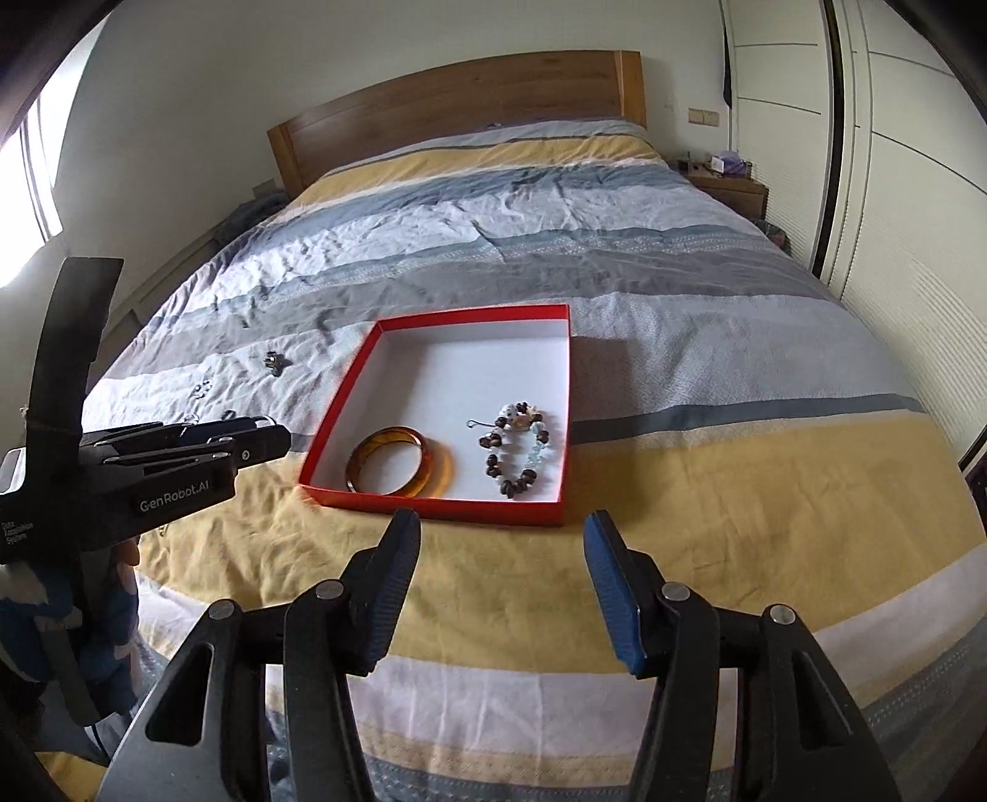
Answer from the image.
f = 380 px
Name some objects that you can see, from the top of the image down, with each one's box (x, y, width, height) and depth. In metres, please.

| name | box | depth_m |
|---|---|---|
| wooden nightstand | [685, 165, 84, 54] | 1.182 |
| red and white box | [299, 304, 272, 222] | 0.374 |
| brown beaded bracelet | [467, 402, 82, 97] | 0.311 |
| amber bangle | [345, 426, 87, 71] | 0.319 |

